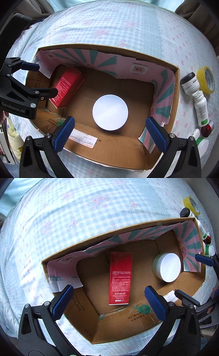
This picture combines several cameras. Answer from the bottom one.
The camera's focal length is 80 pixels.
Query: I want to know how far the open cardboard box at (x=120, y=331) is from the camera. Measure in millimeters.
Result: 118 mm
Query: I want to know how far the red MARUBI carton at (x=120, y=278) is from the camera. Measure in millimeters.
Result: 152 mm
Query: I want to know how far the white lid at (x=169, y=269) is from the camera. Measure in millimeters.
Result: 154 mm
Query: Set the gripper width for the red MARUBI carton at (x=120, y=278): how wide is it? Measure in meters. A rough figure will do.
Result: 0.04 m
